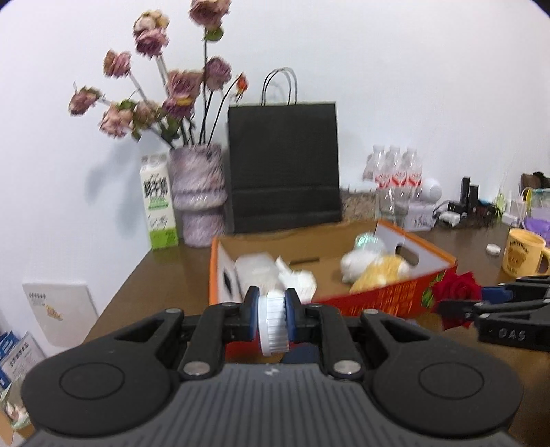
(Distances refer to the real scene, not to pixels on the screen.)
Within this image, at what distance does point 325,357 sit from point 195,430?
41 millimetres

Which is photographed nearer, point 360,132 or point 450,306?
point 450,306

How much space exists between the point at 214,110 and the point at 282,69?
0.716 feet

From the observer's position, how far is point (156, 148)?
63.7 centimetres

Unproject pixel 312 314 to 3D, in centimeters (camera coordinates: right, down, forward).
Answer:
(1.7, 3.5, 10.3)

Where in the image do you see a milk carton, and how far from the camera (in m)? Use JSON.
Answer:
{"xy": [158, 206], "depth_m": 0.586}

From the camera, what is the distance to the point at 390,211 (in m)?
0.627

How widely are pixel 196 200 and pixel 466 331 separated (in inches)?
22.47

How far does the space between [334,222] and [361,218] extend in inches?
3.03

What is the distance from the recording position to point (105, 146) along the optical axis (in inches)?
24.20

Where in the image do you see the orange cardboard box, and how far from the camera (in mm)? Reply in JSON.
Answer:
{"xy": [385, 301], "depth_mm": 274}

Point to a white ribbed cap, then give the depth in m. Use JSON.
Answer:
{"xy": [273, 323], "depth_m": 0.122}

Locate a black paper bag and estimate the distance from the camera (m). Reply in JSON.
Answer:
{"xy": [283, 168], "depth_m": 0.581}

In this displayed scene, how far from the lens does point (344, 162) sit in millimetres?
700

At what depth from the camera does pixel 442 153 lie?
0.716 m

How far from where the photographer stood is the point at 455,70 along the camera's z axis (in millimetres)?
622

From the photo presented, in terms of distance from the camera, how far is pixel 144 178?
0.557 metres

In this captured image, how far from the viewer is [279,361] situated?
0.844 feet

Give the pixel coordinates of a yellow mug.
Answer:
(522,253)

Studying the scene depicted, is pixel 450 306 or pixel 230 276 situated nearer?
pixel 450 306

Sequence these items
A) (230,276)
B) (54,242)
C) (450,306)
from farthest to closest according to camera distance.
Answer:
(54,242)
(230,276)
(450,306)

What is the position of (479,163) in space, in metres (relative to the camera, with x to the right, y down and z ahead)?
(0.808, -0.263, 0.739)
